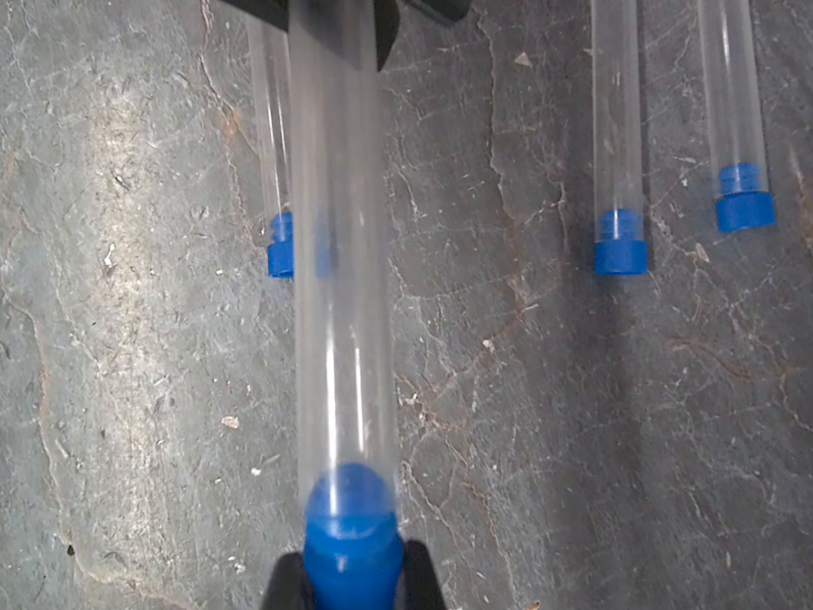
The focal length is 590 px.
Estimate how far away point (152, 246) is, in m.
0.223
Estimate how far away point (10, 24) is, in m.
0.235
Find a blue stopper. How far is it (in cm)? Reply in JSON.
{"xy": [351, 589], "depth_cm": 8.5}
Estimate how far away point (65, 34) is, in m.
0.233
